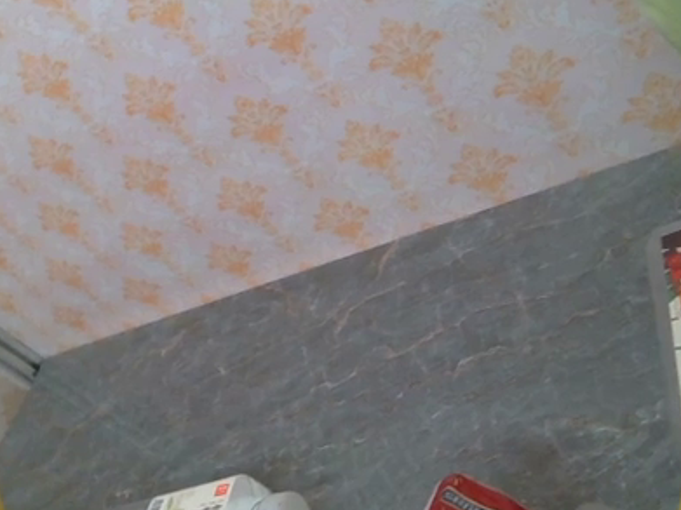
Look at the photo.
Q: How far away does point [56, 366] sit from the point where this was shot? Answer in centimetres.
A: About 87.3 centimeters.
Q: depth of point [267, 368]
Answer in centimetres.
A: Somewhere near 61.4 centimeters.
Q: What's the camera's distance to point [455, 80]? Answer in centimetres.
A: 50.1 centimeters or so.
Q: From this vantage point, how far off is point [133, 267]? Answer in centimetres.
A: It's roughly 75.2 centimeters from the lens.
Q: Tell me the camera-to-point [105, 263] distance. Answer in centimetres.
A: About 76.0 centimeters.
